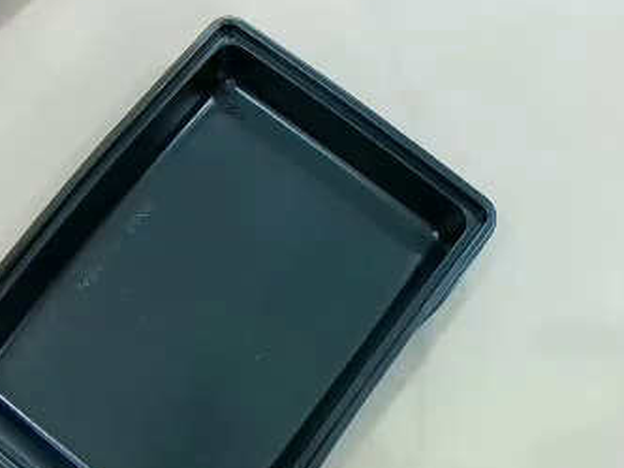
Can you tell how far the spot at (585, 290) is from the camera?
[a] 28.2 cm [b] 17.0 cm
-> a
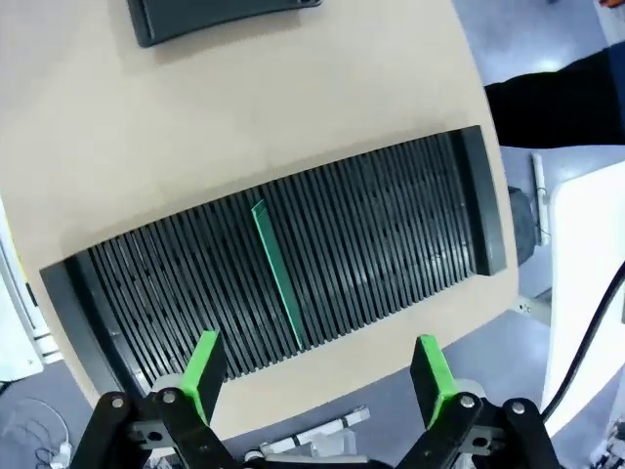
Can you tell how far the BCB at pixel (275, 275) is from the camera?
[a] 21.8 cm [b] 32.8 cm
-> b
